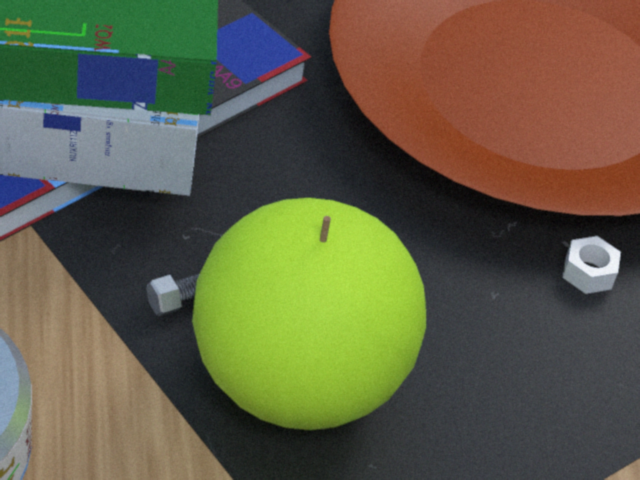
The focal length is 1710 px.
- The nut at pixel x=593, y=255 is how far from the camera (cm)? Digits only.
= 66.9
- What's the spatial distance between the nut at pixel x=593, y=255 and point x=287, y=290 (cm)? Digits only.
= 16.8
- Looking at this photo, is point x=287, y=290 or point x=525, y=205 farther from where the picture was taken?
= point x=525, y=205
